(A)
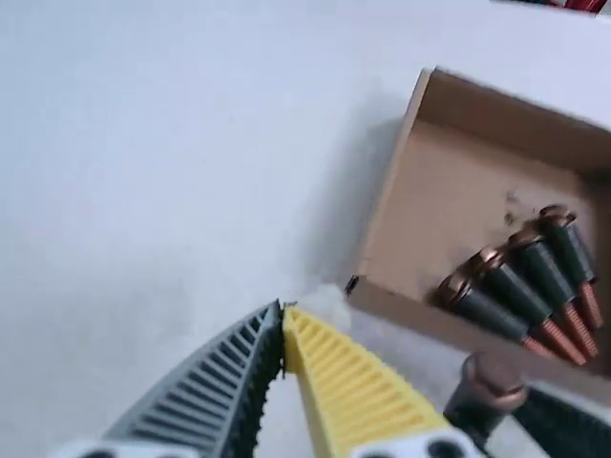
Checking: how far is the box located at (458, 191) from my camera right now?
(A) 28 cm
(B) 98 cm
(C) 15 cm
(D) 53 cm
(A) 28 cm
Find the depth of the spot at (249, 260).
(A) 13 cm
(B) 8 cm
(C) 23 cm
(C) 23 cm
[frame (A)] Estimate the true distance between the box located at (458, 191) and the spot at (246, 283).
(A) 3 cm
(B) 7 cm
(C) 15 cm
(C) 15 cm
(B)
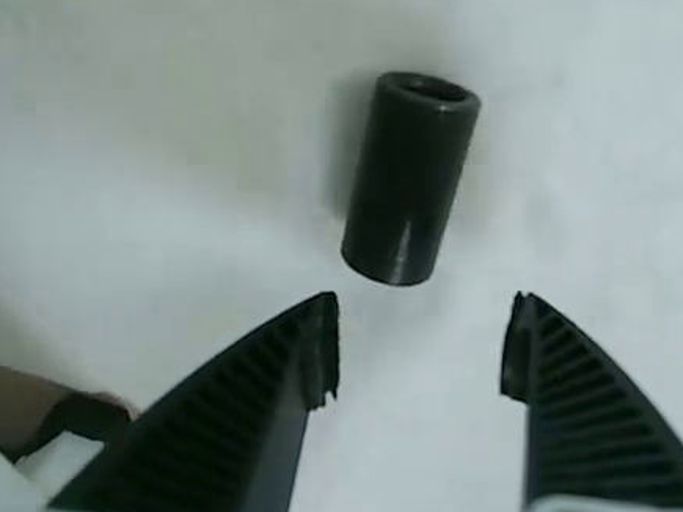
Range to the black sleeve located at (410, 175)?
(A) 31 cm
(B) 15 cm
(B) 15 cm
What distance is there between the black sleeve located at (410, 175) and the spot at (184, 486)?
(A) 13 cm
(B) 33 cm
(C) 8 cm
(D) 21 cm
(C) 8 cm
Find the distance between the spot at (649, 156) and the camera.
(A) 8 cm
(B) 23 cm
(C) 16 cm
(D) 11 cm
(C) 16 cm
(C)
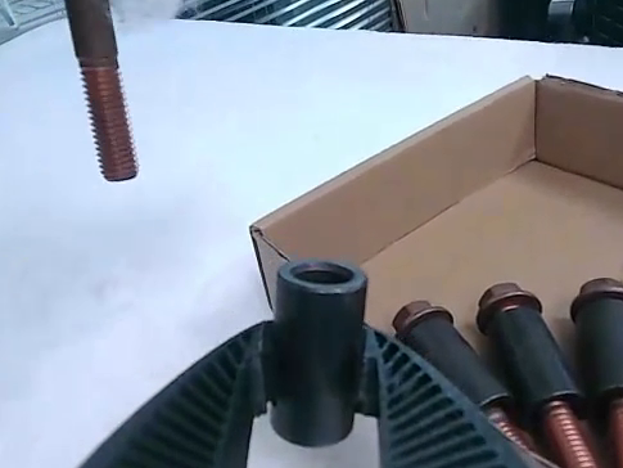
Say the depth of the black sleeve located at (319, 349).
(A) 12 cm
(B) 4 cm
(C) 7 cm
(A) 12 cm
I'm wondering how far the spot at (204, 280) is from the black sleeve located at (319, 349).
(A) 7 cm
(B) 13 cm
(B) 13 cm
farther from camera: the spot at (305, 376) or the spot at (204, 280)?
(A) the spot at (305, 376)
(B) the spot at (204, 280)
(B) the spot at (204, 280)
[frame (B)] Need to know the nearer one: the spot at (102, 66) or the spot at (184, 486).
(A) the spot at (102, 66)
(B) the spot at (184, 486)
(B) the spot at (184, 486)
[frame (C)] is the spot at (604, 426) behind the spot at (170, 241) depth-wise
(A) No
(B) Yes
(A) No
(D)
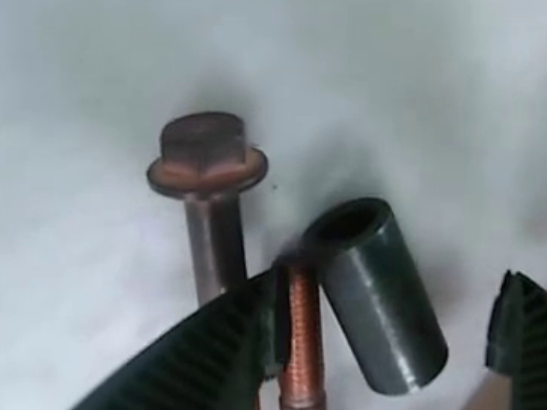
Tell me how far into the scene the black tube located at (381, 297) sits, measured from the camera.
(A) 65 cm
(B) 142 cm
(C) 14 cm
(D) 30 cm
(C) 14 cm
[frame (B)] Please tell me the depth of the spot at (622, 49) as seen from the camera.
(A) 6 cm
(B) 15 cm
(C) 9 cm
(B) 15 cm
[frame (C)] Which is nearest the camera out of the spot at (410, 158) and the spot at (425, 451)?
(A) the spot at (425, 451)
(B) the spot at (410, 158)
(A) the spot at (425, 451)
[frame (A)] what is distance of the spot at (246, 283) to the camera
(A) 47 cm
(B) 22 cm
(B) 22 cm
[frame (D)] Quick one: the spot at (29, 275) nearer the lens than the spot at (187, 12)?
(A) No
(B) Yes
(A) No
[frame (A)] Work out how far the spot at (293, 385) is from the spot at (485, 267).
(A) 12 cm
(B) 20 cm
(A) 12 cm
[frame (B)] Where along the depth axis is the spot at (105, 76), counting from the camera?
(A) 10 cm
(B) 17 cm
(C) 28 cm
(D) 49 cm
(B) 17 cm
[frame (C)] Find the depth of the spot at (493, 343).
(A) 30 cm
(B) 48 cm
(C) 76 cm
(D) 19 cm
(D) 19 cm
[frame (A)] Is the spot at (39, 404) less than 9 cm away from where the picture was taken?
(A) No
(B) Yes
(A) No
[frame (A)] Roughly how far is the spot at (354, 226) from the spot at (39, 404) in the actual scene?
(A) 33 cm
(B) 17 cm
(B) 17 cm
